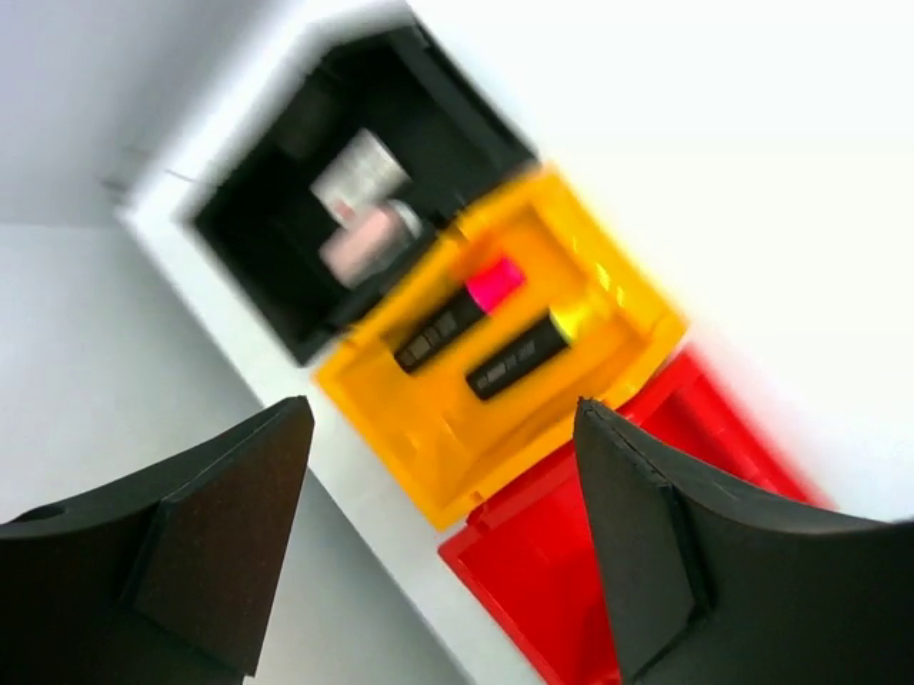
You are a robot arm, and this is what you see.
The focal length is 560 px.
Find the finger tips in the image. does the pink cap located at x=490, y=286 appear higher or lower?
higher
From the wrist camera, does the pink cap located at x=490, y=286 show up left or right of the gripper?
right
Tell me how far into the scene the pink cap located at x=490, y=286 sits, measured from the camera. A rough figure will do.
approx. 349 millimetres
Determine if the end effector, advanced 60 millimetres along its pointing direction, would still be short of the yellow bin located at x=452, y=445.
yep
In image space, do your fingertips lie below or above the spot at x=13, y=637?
above
